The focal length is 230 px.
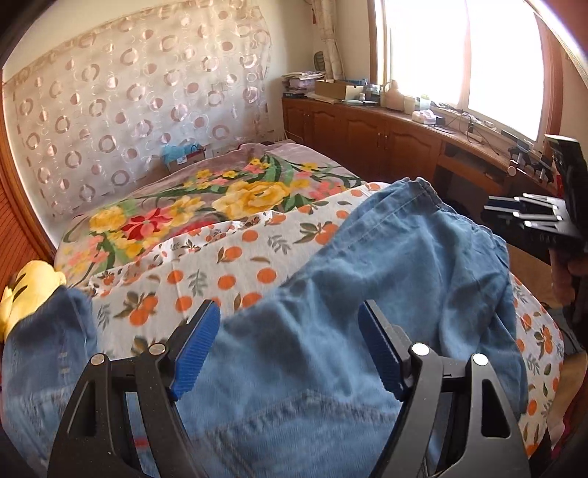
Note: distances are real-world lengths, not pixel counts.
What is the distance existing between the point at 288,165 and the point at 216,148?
0.98 m

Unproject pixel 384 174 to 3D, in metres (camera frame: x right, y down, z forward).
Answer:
(0.635, -0.471, 1.326)

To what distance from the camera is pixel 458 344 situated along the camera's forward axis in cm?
13.7

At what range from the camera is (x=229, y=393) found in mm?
120

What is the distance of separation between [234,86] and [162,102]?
1.957ft

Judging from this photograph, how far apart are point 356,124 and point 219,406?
5.274 feet

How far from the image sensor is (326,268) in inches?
8.08

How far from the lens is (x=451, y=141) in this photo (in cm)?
84.7

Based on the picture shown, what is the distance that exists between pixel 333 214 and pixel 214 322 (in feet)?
0.79

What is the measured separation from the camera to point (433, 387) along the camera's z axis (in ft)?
0.17

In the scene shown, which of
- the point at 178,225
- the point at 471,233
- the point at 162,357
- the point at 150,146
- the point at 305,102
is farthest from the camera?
the point at 305,102

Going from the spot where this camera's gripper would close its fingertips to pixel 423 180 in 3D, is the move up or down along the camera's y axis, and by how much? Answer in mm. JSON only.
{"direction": "up", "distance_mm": 140}

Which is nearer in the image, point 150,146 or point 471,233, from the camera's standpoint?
point 471,233

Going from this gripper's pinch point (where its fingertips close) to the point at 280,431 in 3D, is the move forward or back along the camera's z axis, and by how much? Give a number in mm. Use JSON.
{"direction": "back", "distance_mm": 28}

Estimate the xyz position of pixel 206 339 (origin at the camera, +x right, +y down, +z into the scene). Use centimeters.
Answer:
(-4.0, 4.5, 9.9)

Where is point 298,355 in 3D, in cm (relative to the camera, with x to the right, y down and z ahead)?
(0.8, 7.5, 14.3)

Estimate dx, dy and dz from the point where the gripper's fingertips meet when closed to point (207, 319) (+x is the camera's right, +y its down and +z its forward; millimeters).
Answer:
(-40, 2, -27)

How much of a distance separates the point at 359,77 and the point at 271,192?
4.738 ft

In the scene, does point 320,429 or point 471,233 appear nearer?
point 320,429

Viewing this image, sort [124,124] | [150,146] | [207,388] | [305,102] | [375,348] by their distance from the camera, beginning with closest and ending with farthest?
[375,348] → [207,388] → [124,124] → [150,146] → [305,102]

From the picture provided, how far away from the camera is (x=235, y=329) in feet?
0.54

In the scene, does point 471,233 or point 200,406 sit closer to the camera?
point 200,406

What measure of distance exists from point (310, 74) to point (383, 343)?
2090 mm

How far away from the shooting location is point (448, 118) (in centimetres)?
98.6

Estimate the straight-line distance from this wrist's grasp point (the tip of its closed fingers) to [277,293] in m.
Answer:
0.06

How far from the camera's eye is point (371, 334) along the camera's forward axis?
96 millimetres

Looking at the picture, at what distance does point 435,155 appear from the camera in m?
0.97
